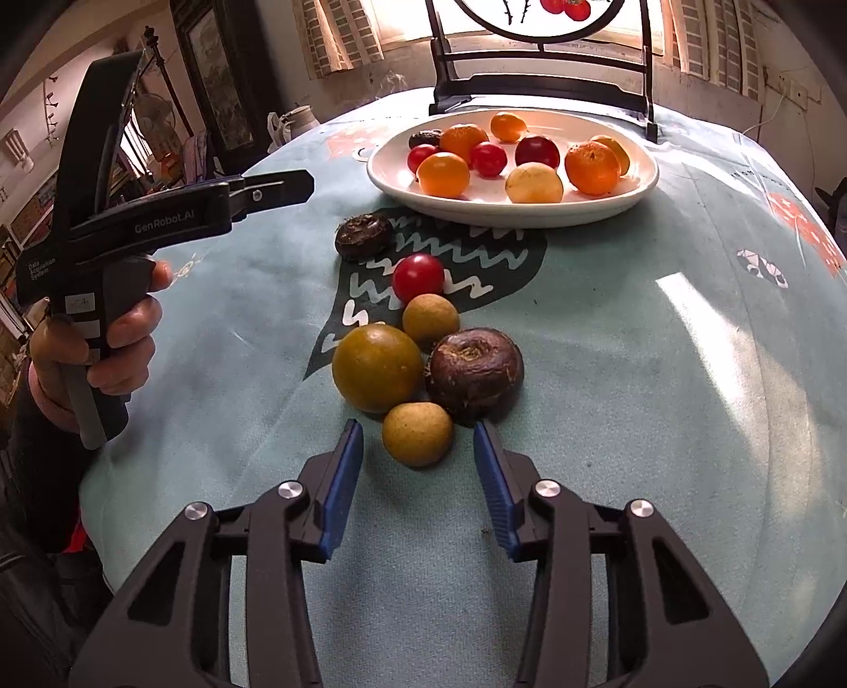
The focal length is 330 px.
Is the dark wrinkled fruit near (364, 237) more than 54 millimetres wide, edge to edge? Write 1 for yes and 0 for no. 0
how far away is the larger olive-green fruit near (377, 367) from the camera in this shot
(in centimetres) The depth is 12.5 centimetres.
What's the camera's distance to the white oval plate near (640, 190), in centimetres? I'd say 15.7 centimetres.
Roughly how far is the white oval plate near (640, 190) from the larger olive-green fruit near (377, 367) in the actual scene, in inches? Roughly 7.7 inches in a straight line.
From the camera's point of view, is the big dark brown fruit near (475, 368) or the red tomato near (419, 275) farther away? The red tomato sits farther back.
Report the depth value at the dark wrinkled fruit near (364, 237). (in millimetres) 210 millimetres from the camera.
